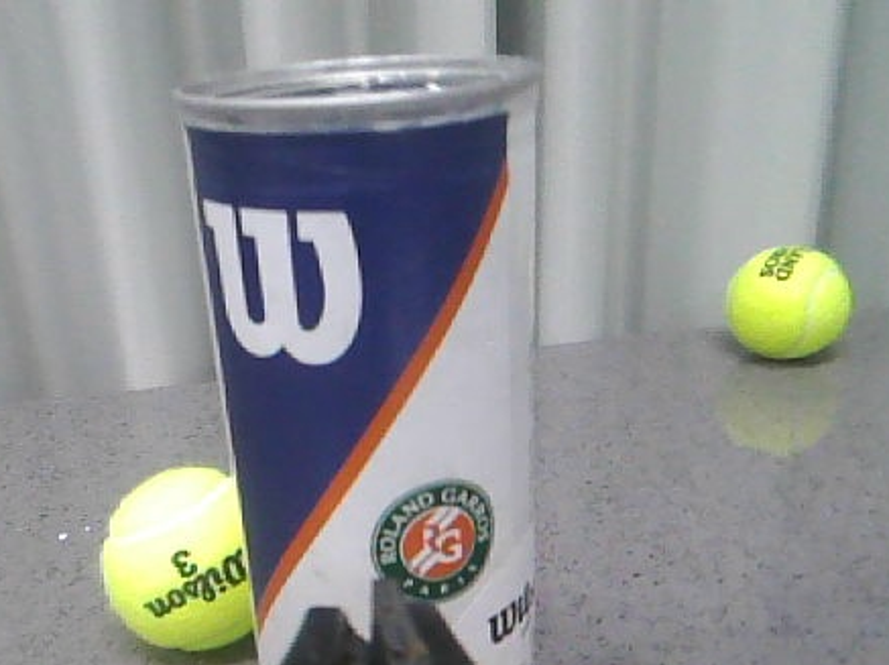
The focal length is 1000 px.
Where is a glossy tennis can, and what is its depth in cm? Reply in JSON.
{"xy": [367, 184], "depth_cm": 17.7}
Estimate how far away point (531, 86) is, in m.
0.189
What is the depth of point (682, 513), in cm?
44.3
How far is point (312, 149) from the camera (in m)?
0.175
